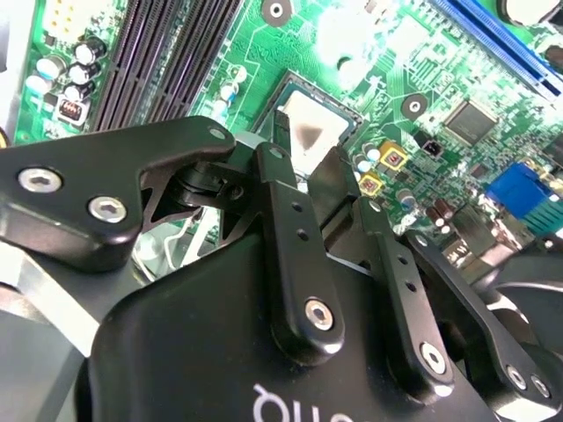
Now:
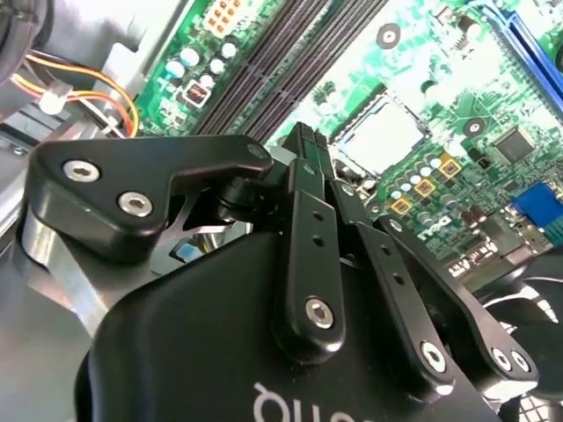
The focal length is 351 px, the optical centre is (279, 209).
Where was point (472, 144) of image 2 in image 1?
[418, 127]
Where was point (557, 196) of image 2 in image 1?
[540, 177]
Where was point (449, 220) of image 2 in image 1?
[413, 219]
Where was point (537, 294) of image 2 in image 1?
[514, 305]
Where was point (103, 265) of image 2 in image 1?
on the gripper
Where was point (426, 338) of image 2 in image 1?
on the gripper
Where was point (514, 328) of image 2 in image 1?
hidden
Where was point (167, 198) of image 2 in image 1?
on the gripper
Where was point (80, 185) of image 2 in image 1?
on the gripper
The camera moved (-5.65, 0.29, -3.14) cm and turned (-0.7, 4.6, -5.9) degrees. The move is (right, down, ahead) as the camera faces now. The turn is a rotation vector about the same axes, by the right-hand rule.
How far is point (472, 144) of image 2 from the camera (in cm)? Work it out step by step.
Same point in image 1: (418, 127)
Lens distortion: small
Without the rotation = (418, 127) rotated by (0.7, -4.6, 5.9) degrees = (394, 138)
Disparity in x = 394 - 472 = -78 px
Pixels from centre = 394 - 279 = 115 px
Depth = (focal length * move right - pixels from centre * move ahead) / disparity = (351 * (-5.65) - 115 * (-3.14)) / (-78) = (-1983.15 - (-361.1)) / (-78) = -1622.05 / (-78) = 20.8 cm
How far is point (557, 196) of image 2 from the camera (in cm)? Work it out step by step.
Same point in image 1: (540, 177)
Lens distortion: small
Without the rotation = (540, 177) rotated by (0.7, -4.6, 5.9) degrees = (501, 199)
Disparity in x = 501 - 557 = -56 px
Pixels from centre = 501 - 279 = 222 px
Depth = (focal length * move right - pixels from centre * move ahead) / disparity = (351 * (-5.65) - 222 * (-3.14)) / (-56) = (-1983.15 - (-697.08)) / (-56) = -1286.07 / (-56) = 23.0 cm
